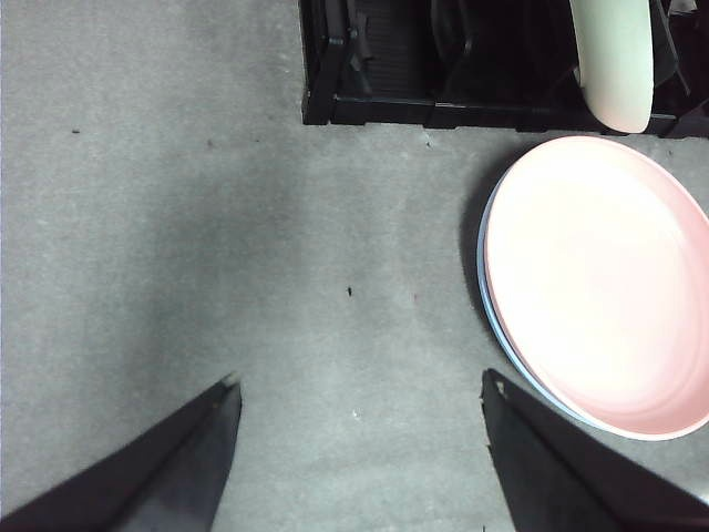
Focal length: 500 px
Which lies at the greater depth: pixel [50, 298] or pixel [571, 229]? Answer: Pixel [571, 229], I'd say.
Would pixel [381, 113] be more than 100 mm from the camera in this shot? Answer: Yes
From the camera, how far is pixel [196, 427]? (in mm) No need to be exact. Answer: It's 95 mm away.
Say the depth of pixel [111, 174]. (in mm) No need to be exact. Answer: I'd estimate 288 mm.
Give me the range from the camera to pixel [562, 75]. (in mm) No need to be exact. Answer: I'd say 320 mm.
